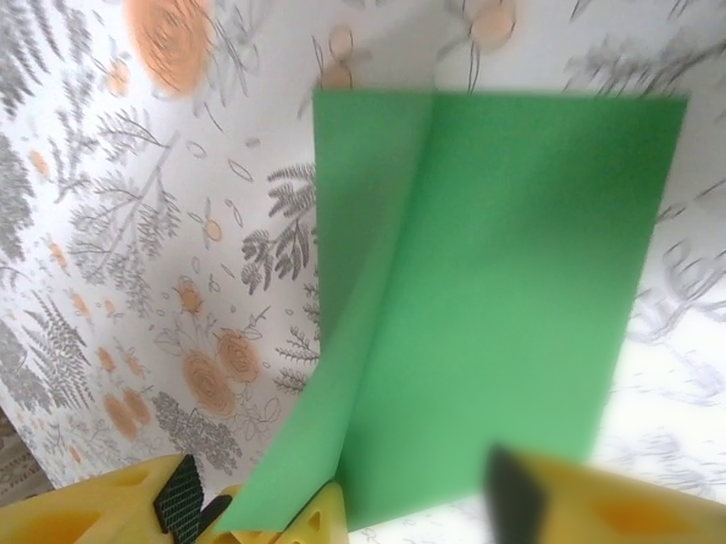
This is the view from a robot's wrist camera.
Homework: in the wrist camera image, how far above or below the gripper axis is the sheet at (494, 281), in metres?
Up by 0.017 metres
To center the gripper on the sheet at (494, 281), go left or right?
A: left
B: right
B
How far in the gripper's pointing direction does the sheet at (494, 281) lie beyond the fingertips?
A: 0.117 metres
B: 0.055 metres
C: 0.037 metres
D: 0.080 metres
B
